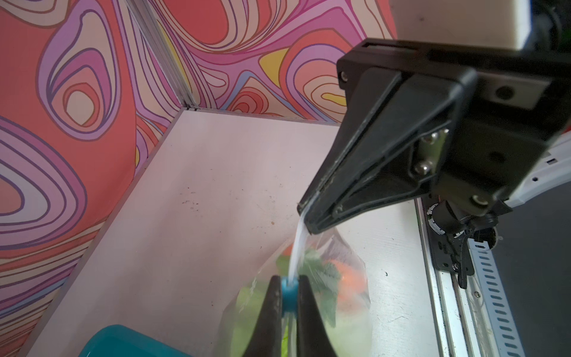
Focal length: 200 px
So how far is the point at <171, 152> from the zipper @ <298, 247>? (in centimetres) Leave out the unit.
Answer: 60.5
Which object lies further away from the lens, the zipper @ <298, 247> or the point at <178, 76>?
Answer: point at <178, 76>
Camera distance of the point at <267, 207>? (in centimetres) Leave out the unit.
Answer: 48.0
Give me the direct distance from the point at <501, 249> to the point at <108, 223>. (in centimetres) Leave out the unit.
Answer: 88.6
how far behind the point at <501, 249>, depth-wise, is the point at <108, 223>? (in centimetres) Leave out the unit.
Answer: 8.0
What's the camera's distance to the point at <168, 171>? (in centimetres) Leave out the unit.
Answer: 55.0
